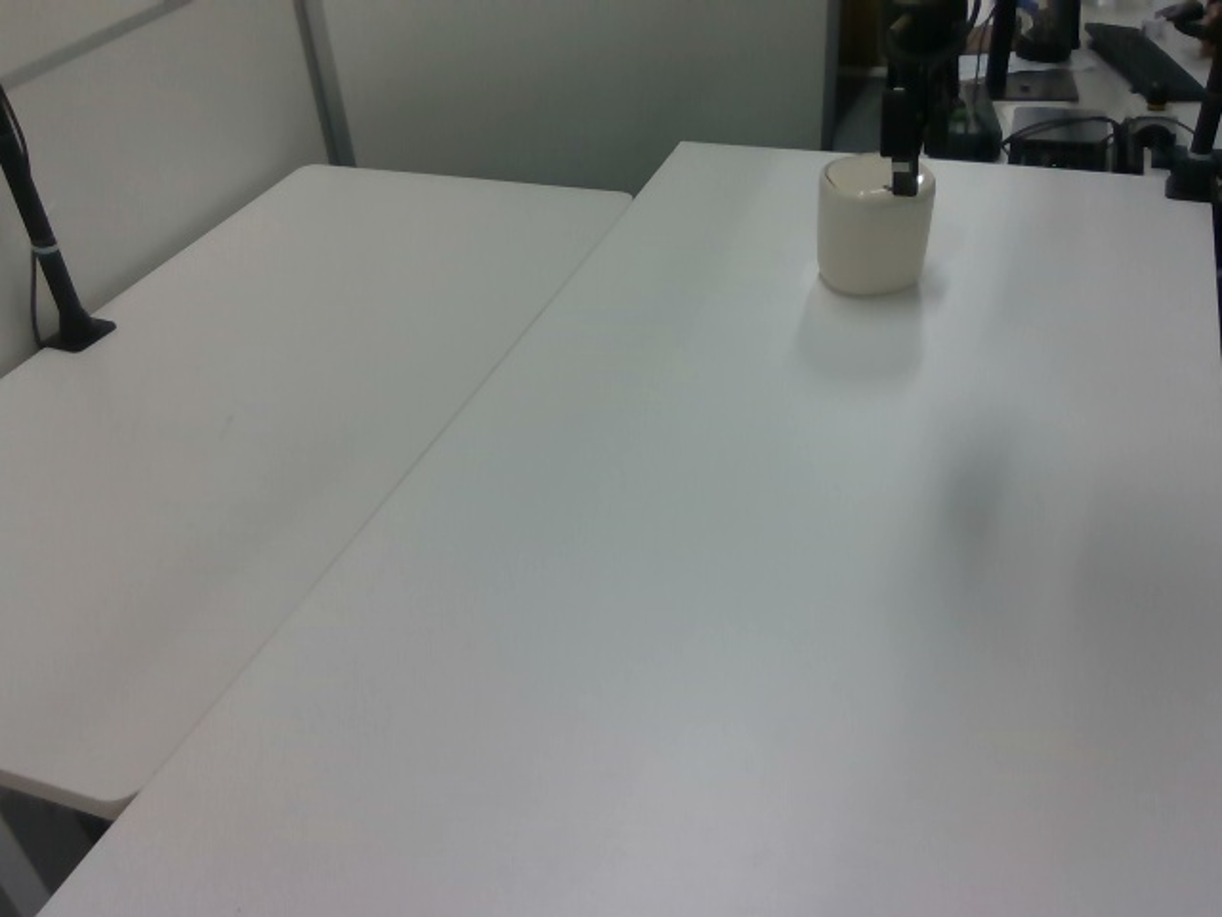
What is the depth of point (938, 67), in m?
1.031
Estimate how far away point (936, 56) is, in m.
0.984
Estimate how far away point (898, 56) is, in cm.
99.4
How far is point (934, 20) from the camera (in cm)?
96.6
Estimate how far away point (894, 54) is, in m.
0.996
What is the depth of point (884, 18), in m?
0.988
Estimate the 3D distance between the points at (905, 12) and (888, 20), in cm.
1.7
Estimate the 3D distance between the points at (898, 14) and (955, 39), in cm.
5.4
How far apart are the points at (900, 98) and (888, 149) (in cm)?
4.6
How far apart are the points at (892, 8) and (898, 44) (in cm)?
3.0
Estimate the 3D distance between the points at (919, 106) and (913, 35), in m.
0.063
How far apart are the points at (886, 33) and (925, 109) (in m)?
0.073
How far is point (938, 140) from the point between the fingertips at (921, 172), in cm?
4.6
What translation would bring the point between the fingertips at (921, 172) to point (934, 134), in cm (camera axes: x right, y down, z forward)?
1.7, -4.1, 1.8
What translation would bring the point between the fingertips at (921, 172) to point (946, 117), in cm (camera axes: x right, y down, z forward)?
2.4, -5.3, 0.4
